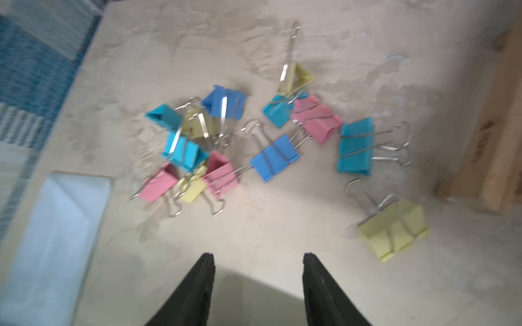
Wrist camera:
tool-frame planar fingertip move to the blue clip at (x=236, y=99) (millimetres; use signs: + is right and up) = -29, 49
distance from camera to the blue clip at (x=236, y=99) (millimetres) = 236
